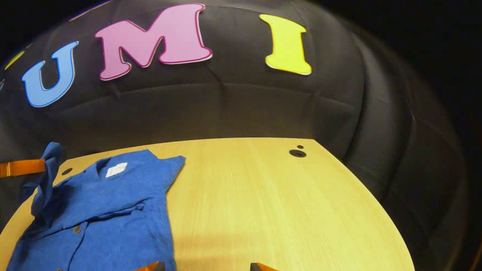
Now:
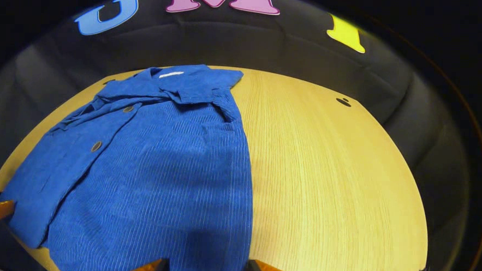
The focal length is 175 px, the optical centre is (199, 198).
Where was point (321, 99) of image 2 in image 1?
[273, 161]
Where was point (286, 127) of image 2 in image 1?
[227, 232]
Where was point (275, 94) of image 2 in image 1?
[218, 177]
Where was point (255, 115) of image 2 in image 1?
[193, 224]
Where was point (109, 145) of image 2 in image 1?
out of view
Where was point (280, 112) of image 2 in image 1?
[222, 208]
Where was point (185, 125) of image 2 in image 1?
[124, 255]
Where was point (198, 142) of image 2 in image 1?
out of view
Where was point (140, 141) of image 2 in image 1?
out of view
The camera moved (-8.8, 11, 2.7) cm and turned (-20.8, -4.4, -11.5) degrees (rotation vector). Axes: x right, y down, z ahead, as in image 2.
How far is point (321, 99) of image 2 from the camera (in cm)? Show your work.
In image 1: (273, 161)
Lens distortion: too large to triangulate
Estimated depth ≈ 33.2 cm
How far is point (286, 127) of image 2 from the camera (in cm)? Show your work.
In image 1: (227, 232)
Lens distortion: too large to triangulate
Estimated depth ≈ 25.4 cm
